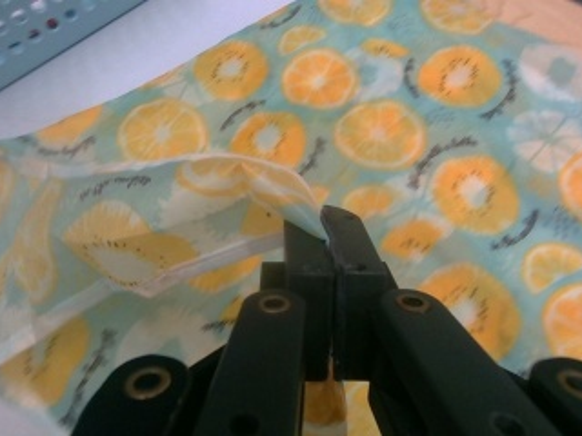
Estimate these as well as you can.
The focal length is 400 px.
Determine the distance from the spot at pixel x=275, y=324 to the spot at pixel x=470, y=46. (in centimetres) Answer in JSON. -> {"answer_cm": 25.1}
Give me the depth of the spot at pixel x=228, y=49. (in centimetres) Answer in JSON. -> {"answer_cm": 27.0}
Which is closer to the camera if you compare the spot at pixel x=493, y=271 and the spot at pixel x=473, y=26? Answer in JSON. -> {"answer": "spot at pixel x=493, y=271"}
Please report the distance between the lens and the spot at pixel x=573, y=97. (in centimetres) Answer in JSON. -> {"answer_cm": 23.7}
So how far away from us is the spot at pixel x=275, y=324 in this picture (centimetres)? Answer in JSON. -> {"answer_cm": 6.7}
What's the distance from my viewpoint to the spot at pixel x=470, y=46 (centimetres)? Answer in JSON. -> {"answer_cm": 25.0}
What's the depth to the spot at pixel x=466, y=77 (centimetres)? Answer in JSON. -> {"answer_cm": 24.2}
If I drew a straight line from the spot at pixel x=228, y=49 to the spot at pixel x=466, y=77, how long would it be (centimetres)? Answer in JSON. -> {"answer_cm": 15.5}
